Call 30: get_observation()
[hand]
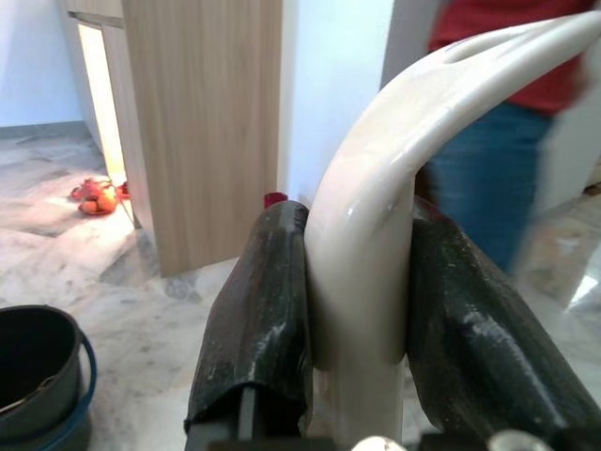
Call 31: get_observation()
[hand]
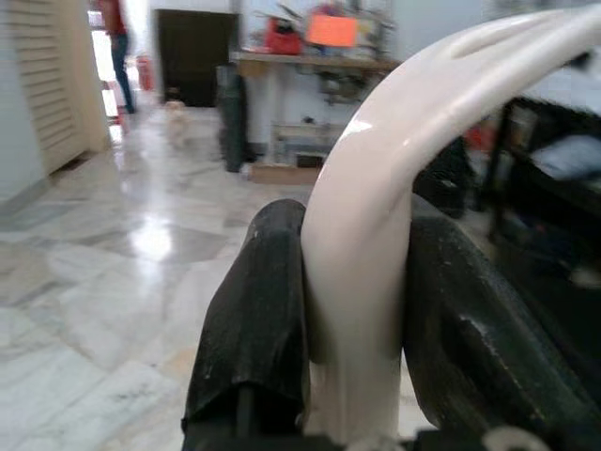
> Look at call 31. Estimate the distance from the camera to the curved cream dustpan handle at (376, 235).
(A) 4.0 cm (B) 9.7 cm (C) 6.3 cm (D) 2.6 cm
C
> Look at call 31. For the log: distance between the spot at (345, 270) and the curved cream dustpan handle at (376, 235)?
0.8 cm
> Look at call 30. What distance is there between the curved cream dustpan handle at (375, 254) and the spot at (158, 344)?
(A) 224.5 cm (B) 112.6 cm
B
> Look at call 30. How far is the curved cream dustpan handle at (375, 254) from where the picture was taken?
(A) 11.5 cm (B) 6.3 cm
B
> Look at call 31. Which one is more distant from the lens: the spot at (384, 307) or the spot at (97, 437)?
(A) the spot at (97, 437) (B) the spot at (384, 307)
A
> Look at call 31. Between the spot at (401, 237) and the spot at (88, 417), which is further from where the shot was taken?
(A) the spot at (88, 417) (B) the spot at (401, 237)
A
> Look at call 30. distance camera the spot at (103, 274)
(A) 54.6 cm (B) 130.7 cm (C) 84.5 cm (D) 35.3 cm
B
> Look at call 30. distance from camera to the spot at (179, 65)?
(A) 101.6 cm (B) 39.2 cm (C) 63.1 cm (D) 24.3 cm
A
